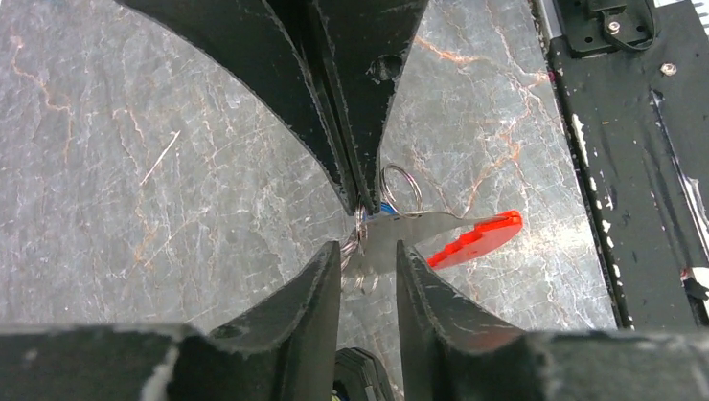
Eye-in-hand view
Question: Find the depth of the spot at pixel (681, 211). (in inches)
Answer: about 11.2 in

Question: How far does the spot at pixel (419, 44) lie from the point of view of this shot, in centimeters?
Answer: about 39.3 cm

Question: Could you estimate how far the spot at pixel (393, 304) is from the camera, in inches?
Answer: about 12.8 in

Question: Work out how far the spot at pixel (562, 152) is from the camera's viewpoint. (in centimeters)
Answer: about 32.3 cm

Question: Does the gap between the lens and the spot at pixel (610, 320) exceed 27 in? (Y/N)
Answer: N

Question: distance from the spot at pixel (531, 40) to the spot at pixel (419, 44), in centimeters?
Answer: about 10.1 cm

